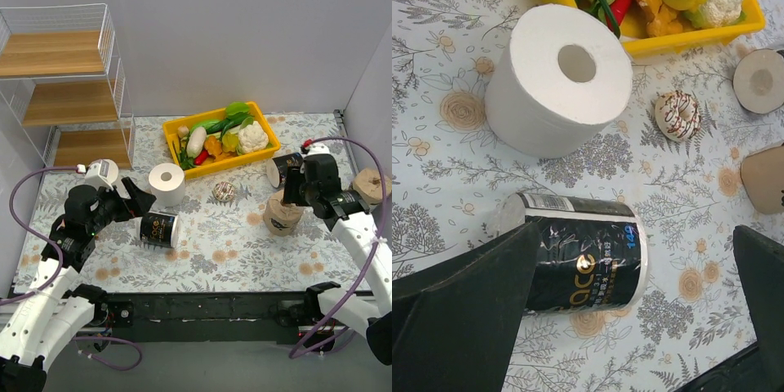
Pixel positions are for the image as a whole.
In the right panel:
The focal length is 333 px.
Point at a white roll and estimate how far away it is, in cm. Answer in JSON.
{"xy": [556, 78], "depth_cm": 26.2}
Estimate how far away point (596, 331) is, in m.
0.343
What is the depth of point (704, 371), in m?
0.412
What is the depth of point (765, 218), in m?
0.544
